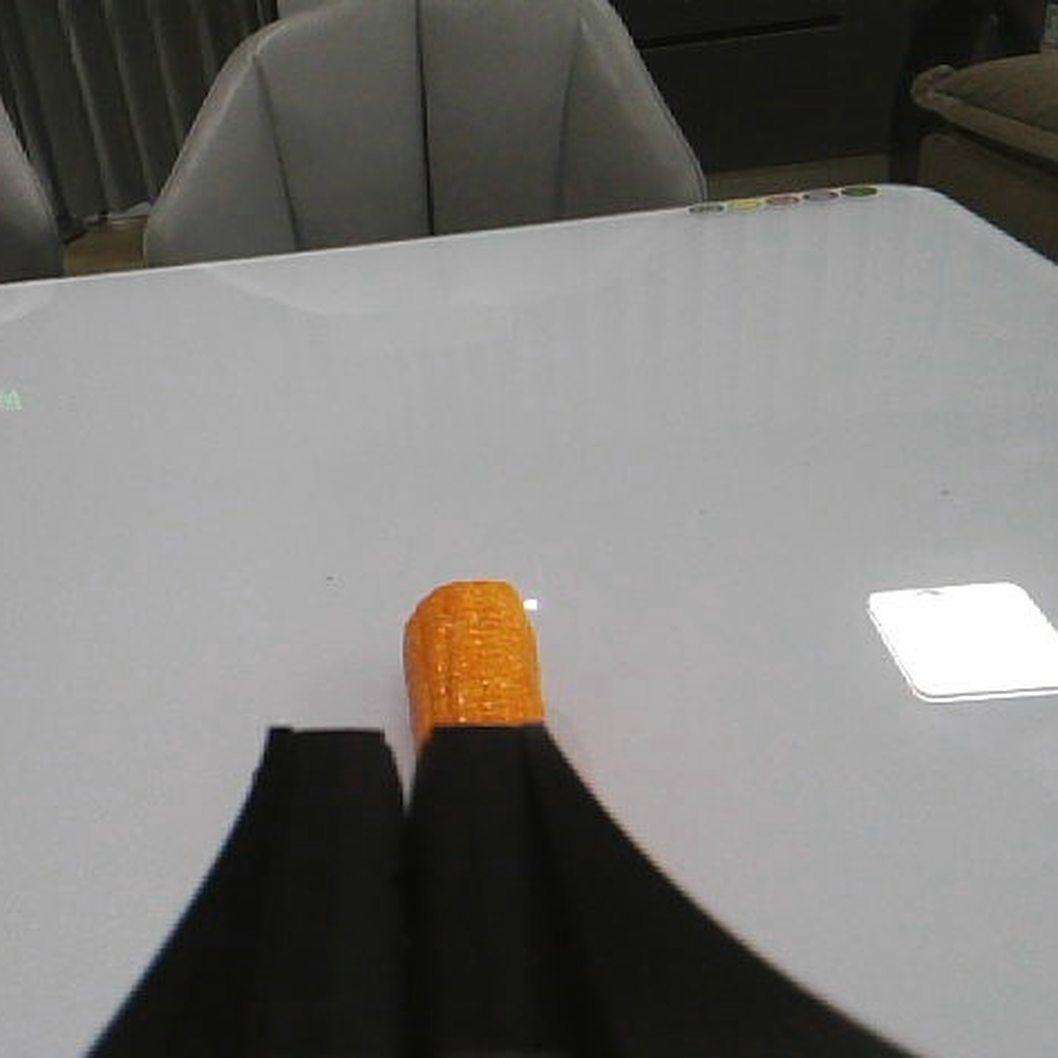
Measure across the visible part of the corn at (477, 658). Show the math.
Physical span ~ 4.2 cm
Opposite edges: (405, 668), (538, 650)
Span in pixels = sqrt((538 - 405)**2 + (668 - 650)**2) = 134 px
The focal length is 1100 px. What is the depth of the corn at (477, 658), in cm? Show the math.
Depth = focal length * physical span / span in pixels = 1100 * 4.2 / 134 = 34.5 cm
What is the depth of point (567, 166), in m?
0.95
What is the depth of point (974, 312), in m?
0.62
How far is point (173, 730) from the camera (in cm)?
38.8
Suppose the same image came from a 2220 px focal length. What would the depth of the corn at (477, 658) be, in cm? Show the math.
Depth = focal length * physical span / span in pixels = 2220 * 4.2 / 134 = 69.6 cm
